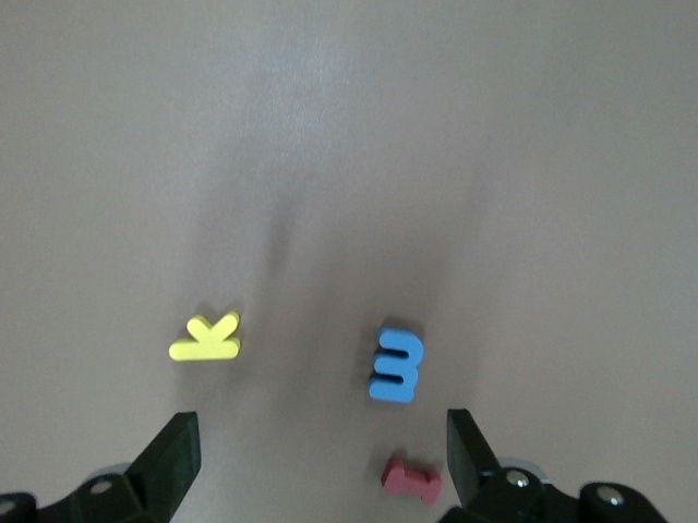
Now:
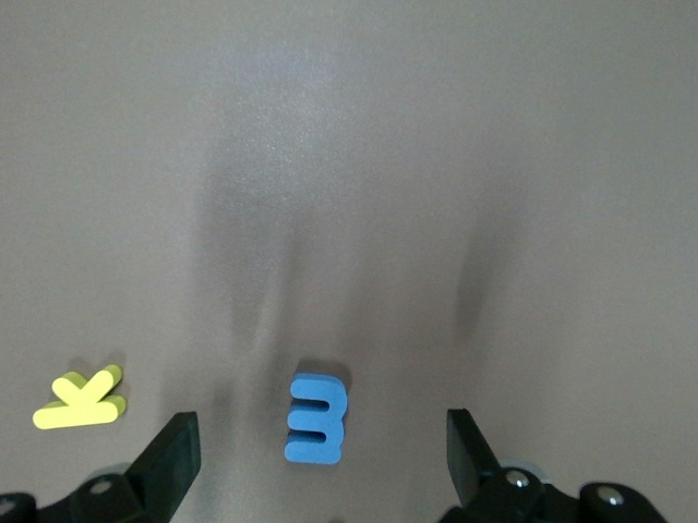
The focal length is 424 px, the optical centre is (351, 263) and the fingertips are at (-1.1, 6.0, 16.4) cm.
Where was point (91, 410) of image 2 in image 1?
[216, 347]
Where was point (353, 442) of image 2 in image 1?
[422, 387]
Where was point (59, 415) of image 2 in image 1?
[190, 350]
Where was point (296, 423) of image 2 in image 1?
[380, 367]
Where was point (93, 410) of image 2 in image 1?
[218, 347]
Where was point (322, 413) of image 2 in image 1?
[402, 361]
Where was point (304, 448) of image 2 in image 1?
[385, 388]
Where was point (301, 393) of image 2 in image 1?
[386, 344]
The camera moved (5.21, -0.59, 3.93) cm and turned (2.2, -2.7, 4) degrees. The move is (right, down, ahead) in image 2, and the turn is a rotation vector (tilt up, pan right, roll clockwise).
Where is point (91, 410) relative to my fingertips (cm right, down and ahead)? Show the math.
Same point in image 1: (216, 347)
Lens distortion: small
With the camera's turn undone = (216, 347) rotated by (-2.2, 2.7, -4) degrees = (243, 371)
Shift in x = 243 - 91 = 152 px
Pixels from centre = 243 - 351 = -108 px
Depth = (focal length * move right - pixels from centre * move ahead) / shift = (424 * 5.21 - (-108) * 3.93) / 152 = (2209.04 - (-424.44)) / 152 = 2633.48 / 152 = 17.3 cm
Right of the camera ≈ -10.8 cm
Down from the camera ≈ 6.1 cm
Offset = (right, down, depth) - fingertips = (-10.8, 6.1, 17.3) - (-1.1, 6.0, 16.4) = (-9.7, 0.1, 0.9) cm
Between the fingers? no
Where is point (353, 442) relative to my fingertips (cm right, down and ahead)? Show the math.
Same point in image 1: (422, 387)
Lens distortion: small
With the camera's turn undone = (422, 387) rotated by (-2.2, 2.7, -4) degrees = (453, 400)
Shift in x = 453 - 353 = 100 px
Pixels from centre = 453 - 351 = 102 px
Depth = (focal length * move right - pixels from centre * move ahead) / shift = (424 * 5.21 - 102 * 3.93) / 100 = (2209.04 - 400.86) / 100 = 1808.18 / 100 = 18.1 cm
Right of the camera = (x - centre x) * depth / focal length = (353 - 351) * 18.1 / 424 = 0.1 cm
Down from the camera = (y - centre y) * depth / focal length = (442 - 263) * 18.1 / 424 = 7.6 cm
Offset = (right, down, depth) - fingertips = (0.1, 7.6, 18.1) - (-1.1, 6.0, 16.4) = (1.2, 1.6, 1.7) cm
Between the fingers? no
